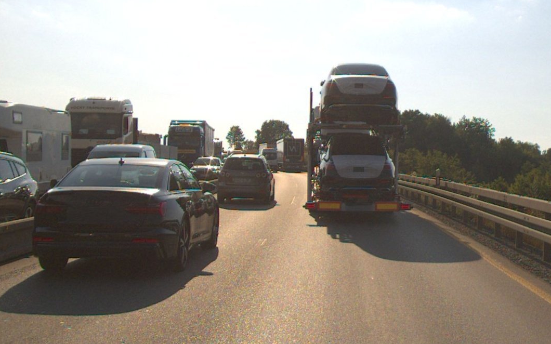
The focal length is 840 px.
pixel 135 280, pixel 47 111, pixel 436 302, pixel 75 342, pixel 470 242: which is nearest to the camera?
pixel 75 342

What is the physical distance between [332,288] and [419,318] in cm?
207

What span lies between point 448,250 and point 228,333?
7.19 meters

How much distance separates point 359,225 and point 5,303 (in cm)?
1098

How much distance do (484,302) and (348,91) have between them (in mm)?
10824

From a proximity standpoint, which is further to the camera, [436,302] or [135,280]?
[135,280]

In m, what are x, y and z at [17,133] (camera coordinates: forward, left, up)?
(23.42, 6.85, 1.00)

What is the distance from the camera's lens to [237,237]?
16119mm

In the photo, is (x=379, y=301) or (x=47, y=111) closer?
(x=379, y=301)

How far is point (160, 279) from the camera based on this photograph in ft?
34.4

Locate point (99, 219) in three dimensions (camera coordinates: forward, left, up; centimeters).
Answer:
(999, 202, -52)

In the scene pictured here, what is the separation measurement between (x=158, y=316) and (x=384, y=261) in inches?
206

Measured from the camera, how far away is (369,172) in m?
19.4

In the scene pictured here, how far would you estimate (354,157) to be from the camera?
19647 mm

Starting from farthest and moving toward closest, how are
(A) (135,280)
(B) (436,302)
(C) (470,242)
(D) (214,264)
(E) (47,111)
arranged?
(E) (47,111)
(C) (470,242)
(D) (214,264)
(A) (135,280)
(B) (436,302)

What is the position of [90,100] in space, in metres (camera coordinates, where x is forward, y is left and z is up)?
(35.25, 7.49, 2.82)

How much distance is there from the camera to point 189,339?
7164 mm

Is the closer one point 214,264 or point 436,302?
point 436,302

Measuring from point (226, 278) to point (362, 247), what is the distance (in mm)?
4155

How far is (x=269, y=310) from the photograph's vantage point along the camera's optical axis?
27.9 ft

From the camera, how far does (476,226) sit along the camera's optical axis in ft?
62.4

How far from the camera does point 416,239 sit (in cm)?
1569

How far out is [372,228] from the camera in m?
18.2
